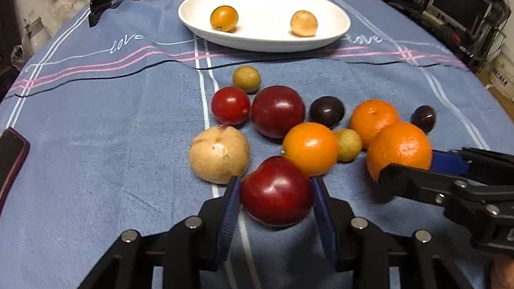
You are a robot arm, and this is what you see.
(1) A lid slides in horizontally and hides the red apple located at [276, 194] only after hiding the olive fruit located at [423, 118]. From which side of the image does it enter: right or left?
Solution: right
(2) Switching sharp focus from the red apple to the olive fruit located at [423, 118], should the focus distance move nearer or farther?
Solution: farther
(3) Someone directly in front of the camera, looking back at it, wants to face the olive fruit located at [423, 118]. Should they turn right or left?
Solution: left
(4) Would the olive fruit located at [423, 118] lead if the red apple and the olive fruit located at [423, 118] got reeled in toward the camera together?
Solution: no
